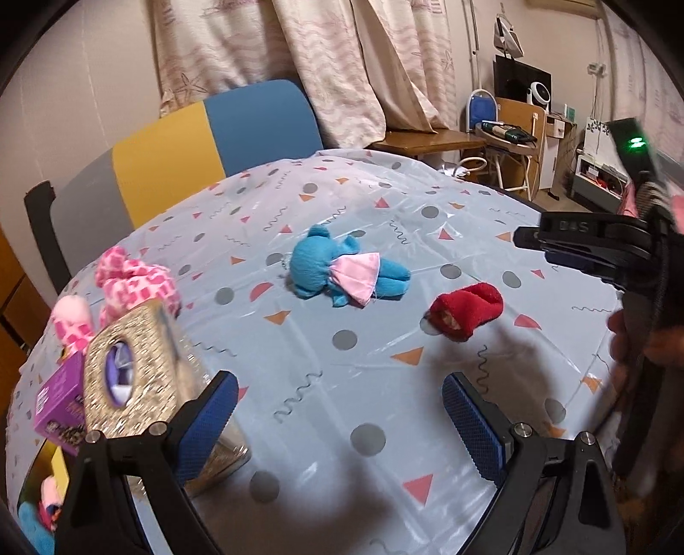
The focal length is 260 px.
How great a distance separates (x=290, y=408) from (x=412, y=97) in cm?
119.2

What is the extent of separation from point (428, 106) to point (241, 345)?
1.277m

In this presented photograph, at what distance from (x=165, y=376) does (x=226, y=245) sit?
14.74 inches

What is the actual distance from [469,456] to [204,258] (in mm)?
518

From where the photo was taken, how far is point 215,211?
0.584 m

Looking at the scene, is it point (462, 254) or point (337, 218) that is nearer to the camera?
point (462, 254)

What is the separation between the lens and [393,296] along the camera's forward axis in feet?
1.068

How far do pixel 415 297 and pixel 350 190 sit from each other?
11.03 inches

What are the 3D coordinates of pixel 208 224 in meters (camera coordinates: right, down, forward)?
(-0.311, -0.176, 0.553)

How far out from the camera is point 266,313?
330 millimetres

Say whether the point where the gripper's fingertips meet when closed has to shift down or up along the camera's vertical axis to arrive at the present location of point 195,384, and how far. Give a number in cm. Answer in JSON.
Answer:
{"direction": "down", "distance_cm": 2.8}

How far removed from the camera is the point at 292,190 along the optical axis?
20.41 inches

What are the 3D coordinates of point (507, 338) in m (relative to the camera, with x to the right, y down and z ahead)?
(0.190, 0.045, 0.251)

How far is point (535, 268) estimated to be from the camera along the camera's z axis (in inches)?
12.75

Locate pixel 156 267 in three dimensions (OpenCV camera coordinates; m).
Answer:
(-0.255, -0.043, 0.300)

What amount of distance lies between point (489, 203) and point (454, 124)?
1125 mm

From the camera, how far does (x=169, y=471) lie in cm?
4.7

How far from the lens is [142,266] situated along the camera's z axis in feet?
0.916

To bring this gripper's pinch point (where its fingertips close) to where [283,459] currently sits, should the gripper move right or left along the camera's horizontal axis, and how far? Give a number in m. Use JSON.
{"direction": "left", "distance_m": 0.049}

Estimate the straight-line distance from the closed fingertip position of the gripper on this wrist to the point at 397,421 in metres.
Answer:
0.122

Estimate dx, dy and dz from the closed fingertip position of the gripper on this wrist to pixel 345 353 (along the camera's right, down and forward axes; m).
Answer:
(0.007, 0.024, 0.146)

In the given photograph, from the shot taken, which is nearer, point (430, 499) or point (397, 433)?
point (430, 499)

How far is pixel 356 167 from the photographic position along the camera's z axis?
622 millimetres

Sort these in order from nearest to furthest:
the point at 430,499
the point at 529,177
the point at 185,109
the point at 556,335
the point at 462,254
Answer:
1. the point at 430,499
2. the point at 556,335
3. the point at 462,254
4. the point at 185,109
5. the point at 529,177

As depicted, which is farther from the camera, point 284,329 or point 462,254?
point 462,254

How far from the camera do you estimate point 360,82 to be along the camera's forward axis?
81.9 centimetres

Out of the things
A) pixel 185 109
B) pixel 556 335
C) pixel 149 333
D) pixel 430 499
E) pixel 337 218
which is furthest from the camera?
pixel 185 109
